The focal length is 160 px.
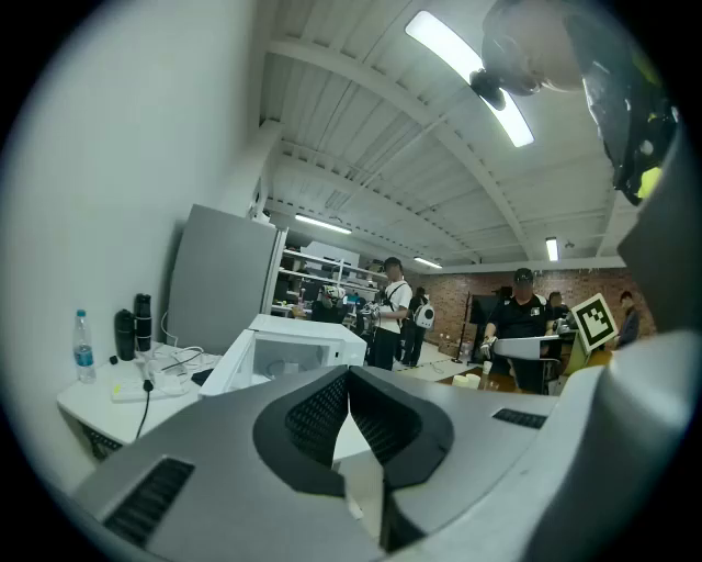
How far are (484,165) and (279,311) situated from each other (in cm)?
362.6

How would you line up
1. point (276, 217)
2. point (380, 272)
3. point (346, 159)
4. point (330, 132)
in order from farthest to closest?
point (380, 272)
point (276, 217)
point (346, 159)
point (330, 132)

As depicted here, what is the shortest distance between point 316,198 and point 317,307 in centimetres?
215.6

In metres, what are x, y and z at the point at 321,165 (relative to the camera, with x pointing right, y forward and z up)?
(-0.431, 2.089, 1.669)

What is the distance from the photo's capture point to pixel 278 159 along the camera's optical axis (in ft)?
6.16

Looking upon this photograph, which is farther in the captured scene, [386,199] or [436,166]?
[386,199]

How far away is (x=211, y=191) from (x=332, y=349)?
54.07 inches

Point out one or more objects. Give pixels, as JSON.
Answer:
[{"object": "microwave", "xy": [295, 345]}]

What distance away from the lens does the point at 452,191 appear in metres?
2.06

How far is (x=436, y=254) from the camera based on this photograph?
441.9 centimetres

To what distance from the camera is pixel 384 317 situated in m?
1.70

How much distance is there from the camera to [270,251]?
862 mm

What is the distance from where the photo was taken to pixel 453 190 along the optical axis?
2.03 m

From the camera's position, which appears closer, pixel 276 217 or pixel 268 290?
pixel 268 290

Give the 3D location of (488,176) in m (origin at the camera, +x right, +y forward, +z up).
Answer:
(1.652, 1.460, 1.265)

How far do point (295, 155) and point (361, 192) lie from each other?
112.9 cm

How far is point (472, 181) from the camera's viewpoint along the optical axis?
1.73 meters

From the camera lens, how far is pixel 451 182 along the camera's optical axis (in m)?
1.89
